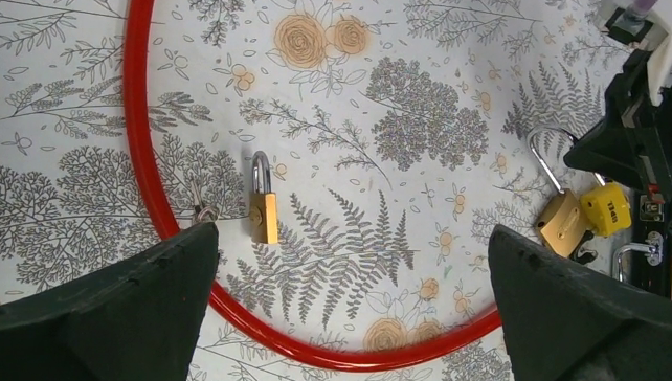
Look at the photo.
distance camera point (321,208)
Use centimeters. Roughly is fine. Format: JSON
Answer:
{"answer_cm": 33}
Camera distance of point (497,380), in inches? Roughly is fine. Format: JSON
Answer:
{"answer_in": 16}
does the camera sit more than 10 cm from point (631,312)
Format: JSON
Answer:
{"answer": false}
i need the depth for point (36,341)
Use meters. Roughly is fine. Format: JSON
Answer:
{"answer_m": 0.07}
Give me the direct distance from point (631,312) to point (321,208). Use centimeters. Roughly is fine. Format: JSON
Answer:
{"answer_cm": 26}
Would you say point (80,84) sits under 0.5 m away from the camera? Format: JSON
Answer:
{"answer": true}
